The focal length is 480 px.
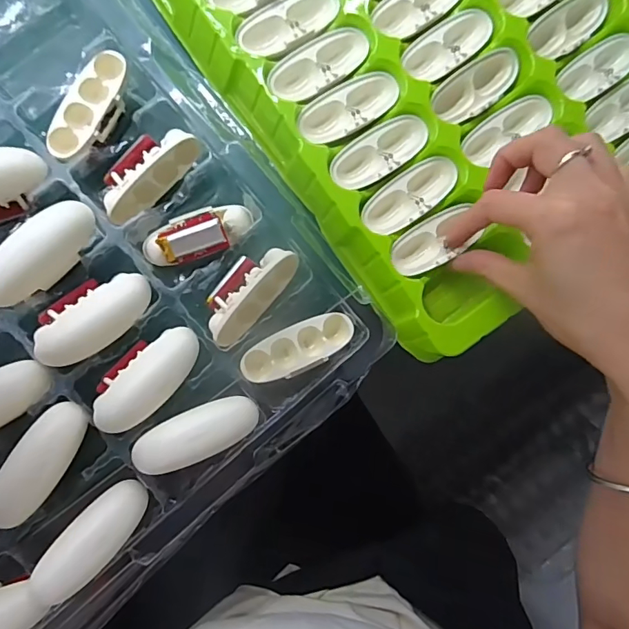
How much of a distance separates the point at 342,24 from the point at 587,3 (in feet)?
0.543

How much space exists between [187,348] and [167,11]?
8.13 inches

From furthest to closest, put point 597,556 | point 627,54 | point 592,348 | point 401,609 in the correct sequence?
point 401,609
point 627,54
point 597,556
point 592,348

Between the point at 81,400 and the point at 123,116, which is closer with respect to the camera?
the point at 81,400

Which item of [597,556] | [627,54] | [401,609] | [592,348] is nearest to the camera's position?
[592,348]

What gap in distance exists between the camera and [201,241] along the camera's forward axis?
26.4 cm

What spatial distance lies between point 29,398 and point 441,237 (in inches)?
9.69

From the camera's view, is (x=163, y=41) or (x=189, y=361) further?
(x=163, y=41)

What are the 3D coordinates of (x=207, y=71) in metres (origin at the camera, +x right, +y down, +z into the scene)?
(-0.065, -0.146, 0.293)

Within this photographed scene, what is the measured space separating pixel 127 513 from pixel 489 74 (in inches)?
13.41

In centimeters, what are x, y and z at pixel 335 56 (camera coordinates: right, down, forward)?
(1.2, -15.7, 30.1)

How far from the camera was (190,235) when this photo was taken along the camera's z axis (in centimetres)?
26.0

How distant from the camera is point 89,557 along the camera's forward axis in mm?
224

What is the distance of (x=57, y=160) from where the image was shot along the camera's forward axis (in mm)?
254

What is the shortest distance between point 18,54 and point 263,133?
15.3 centimetres

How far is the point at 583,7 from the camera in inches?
12.91

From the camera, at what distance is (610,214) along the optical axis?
0.231 metres

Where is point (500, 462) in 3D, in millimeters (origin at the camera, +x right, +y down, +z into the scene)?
(345, 277, 886)

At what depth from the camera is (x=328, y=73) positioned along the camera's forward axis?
0.941 feet

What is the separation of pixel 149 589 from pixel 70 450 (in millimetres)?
187

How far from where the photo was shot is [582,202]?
22.9 centimetres

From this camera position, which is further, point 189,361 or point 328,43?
point 328,43

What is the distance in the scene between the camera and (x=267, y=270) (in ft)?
0.854
